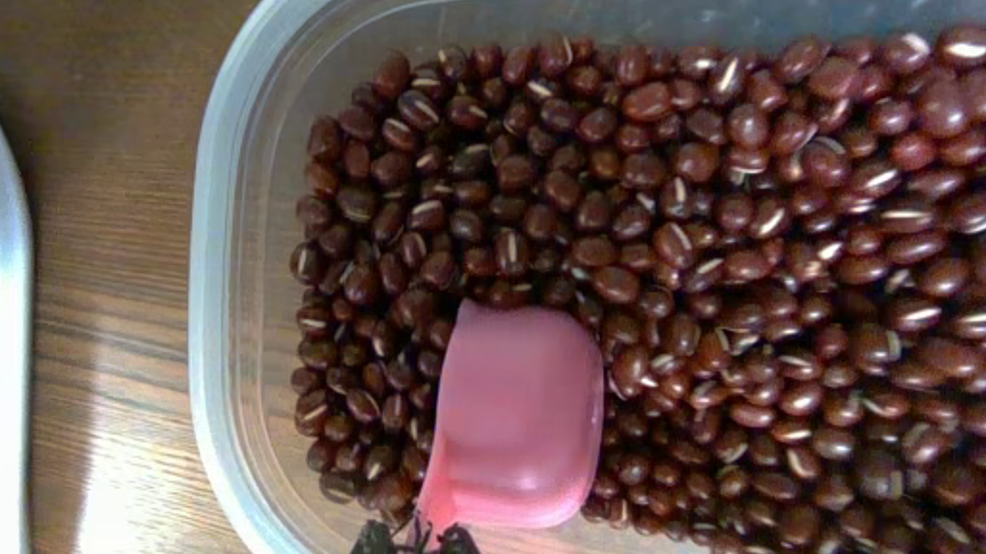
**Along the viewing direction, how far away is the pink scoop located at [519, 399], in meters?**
0.109 meters.

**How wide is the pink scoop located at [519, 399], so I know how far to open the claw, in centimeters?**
3.0 centimeters.

